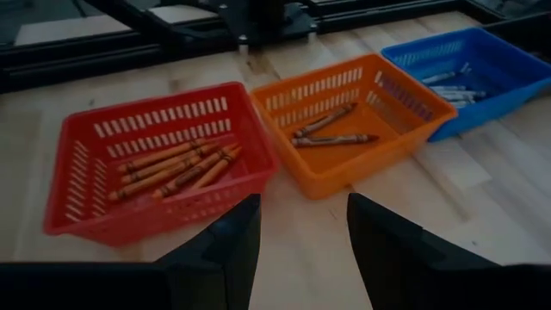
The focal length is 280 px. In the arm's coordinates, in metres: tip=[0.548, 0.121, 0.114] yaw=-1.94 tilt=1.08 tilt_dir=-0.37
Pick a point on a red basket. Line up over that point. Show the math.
Red basket: at (77, 155)
Going straight down, the gripper lands at: (294, 292)
Offset right in the image ≈ -0.171 m
Offset up in the image ≈ 0.087 m
Image right, in the arm's axes = (cos(yaw), sin(yaw)) = (cos(-1.94), sin(-1.94)) = (-0.361, -0.933)
Image up, in the arm's axes = (-sin(yaw), cos(yaw)) = (0.933, -0.361)
Move = offset right * image right + offset up * image up = -0.171 * (-0.361, -0.933) + 0.087 * (0.933, -0.361) = (0.143, 0.128) m
Target = tip + move = (0.548, 0.121) + (0.143, 0.128) = (0.691, 0.249) m
Distance to move = sqrt(0.143^2 + 0.128^2) = 0.192 m
Lined up to begin with (within 0.02 m)? 0.192 >= 0.02, so no
